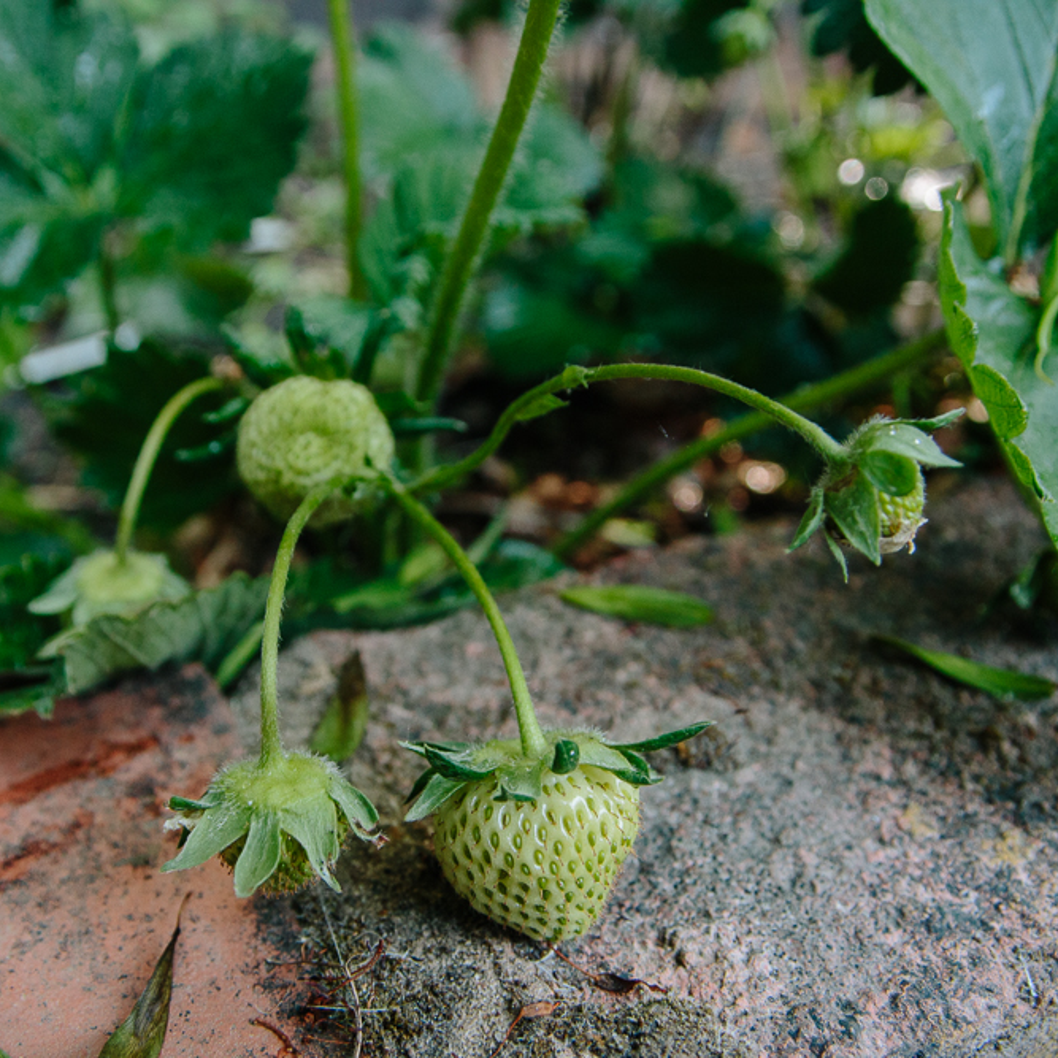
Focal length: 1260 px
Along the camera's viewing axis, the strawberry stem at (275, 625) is 140 mm out.
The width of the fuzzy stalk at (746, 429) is 3 mm.
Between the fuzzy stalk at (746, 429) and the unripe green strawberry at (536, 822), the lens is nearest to the unripe green strawberry.
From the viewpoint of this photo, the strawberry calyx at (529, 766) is 133 mm away.
